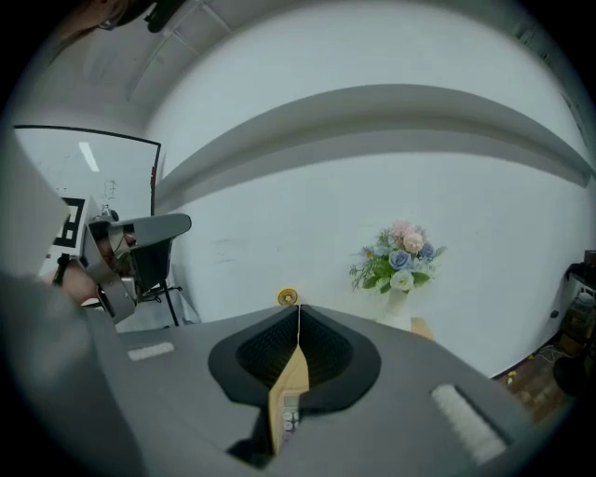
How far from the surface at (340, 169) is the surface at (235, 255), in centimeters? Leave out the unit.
57.6
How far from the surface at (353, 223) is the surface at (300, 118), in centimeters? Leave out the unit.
40.5
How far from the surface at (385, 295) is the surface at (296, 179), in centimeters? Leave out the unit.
52.4
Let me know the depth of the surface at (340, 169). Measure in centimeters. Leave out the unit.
44.7
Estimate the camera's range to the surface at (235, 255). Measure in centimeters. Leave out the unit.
62.3
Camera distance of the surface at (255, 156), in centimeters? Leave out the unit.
55.7
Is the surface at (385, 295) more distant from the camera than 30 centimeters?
Yes
